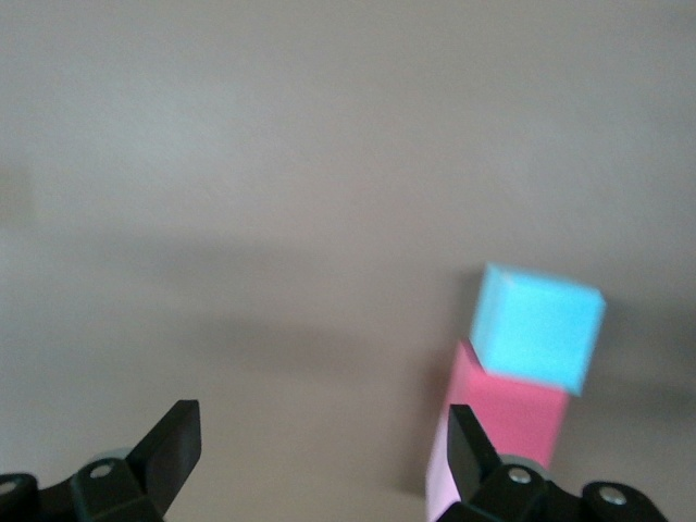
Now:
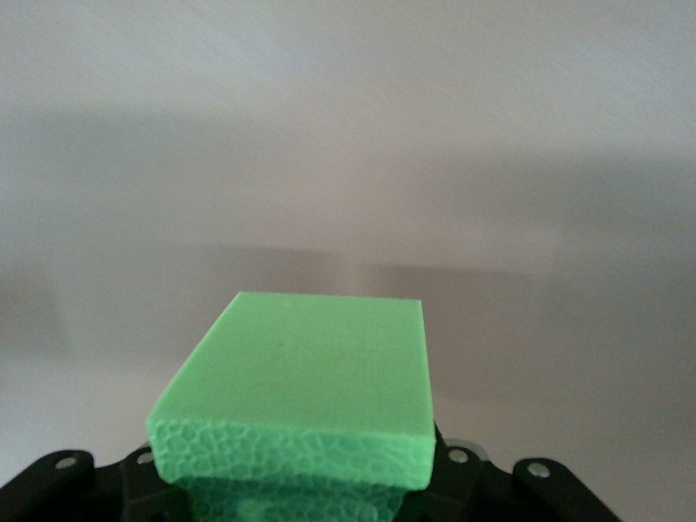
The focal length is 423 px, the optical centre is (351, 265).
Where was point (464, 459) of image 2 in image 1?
on the gripper
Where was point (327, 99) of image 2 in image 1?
[81, 148]
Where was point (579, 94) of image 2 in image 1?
[199, 149]
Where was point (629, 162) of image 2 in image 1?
[228, 186]
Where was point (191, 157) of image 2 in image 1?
[11, 176]
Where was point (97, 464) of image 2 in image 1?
on the gripper
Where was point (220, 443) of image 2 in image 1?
moved
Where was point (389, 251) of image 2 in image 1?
[113, 235]
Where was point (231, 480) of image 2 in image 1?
moved
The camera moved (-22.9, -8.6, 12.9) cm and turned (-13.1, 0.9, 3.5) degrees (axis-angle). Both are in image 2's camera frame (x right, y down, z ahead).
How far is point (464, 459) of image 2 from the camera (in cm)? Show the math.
Match in image 1: it moves with the camera, so can't triangulate
Depth: about 11.2 cm
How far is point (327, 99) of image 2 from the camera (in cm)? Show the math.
Match in image 1: (81, 148)
Lens distortion: small
With the camera's turn undone = (81, 148) rotated by (13.1, -0.9, -3.5) degrees = (35, 52)
Shift in x = 35 - 327 = -292 px
Pixels from centre = 35 - 351 = -316 px
Depth = (focal length * move right - pixels from centre * move ahead) / shift = (423 * (-22.9) - (-316) * 12.9) / (-292) = (-9686.7 - (-4076.4)) / (-292) = -5610.3 / (-292) = 19.2 cm
